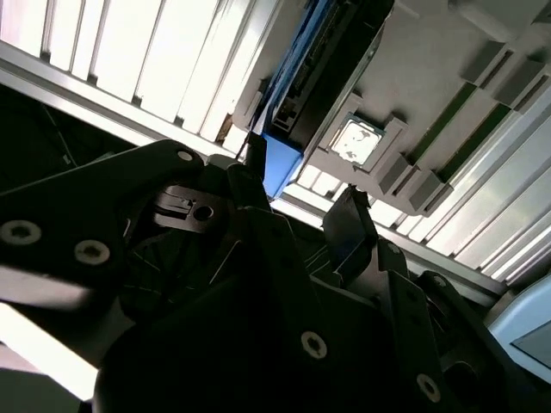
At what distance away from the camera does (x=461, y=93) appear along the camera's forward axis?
0.278 meters

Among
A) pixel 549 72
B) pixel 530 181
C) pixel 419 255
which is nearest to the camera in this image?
pixel 549 72

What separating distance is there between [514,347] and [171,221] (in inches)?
18.02

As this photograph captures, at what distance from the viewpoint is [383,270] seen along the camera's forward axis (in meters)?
0.107

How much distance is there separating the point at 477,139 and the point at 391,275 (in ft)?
0.827

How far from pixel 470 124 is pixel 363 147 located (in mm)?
93

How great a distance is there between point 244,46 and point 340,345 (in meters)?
0.257

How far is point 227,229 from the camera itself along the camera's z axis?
0.358 feet

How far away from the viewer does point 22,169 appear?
1.248 metres

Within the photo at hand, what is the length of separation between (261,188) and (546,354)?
1.549ft

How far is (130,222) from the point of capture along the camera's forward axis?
0.083 m

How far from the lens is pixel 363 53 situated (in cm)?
13.3

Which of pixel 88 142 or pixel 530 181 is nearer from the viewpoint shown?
pixel 530 181

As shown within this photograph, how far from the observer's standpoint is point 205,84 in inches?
11.44

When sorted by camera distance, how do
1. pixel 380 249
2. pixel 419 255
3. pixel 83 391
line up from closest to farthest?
1. pixel 83 391
2. pixel 380 249
3. pixel 419 255

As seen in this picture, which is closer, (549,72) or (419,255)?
(549,72)

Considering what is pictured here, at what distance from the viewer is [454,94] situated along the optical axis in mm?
279

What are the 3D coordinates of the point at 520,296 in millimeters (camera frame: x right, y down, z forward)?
(264, 98, 362)

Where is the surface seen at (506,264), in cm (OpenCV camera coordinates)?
(26.0, 6.7, 37.7)

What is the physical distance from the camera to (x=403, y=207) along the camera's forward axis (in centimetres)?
33.5

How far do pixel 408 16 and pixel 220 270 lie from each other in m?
0.253

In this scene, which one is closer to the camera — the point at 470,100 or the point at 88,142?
the point at 470,100

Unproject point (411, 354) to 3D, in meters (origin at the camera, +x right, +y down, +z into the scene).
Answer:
(0.030, 0.032, 0.073)
